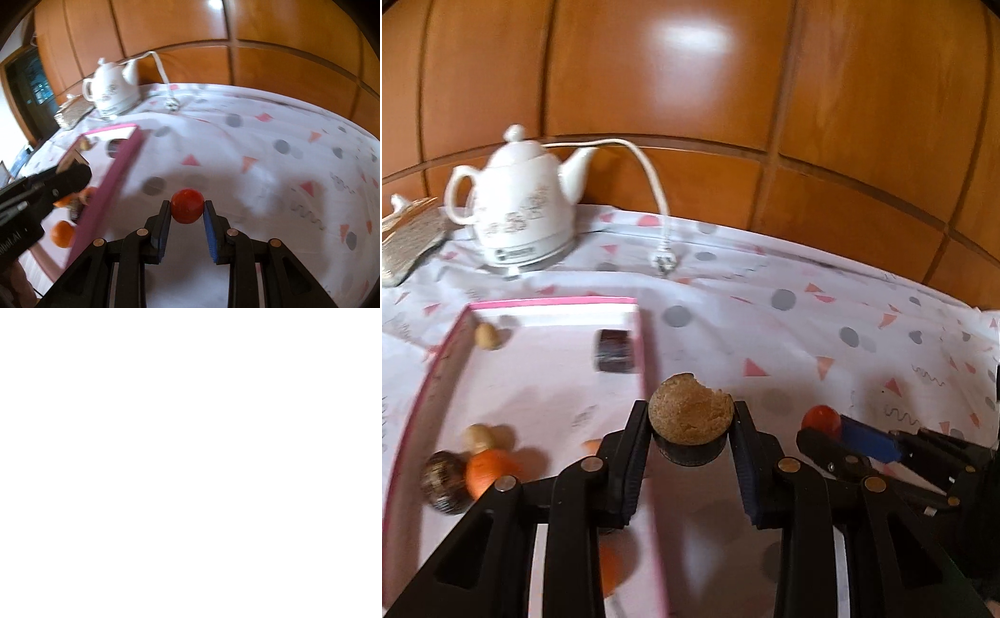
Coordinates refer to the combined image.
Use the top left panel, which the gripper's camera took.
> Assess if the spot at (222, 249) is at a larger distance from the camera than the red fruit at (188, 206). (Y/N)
N
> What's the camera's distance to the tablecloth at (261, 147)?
Approximately 8.4 inches
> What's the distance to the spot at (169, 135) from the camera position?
Approximately 10.0 inches
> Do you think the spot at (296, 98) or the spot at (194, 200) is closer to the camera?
The spot at (194, 200)
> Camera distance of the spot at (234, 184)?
Approximately 7.0 inches
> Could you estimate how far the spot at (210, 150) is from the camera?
Approximately 8.7 inches
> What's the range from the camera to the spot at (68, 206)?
Approximately 7.1 inches
